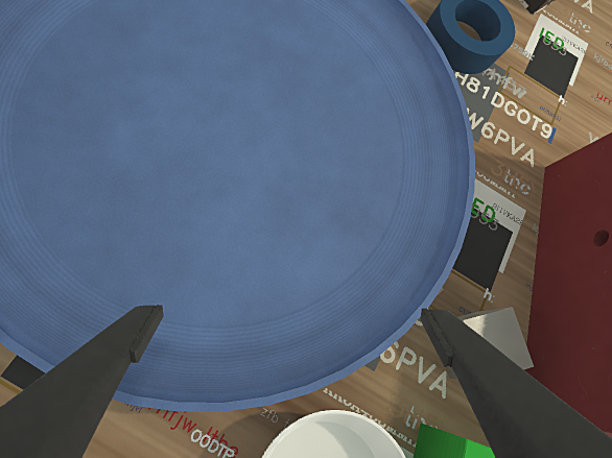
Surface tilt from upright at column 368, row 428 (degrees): 17°
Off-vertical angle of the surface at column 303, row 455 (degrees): 90°
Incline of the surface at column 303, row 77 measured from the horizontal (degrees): 0°
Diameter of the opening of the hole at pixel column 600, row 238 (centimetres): 1 cm
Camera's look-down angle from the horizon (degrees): 70°
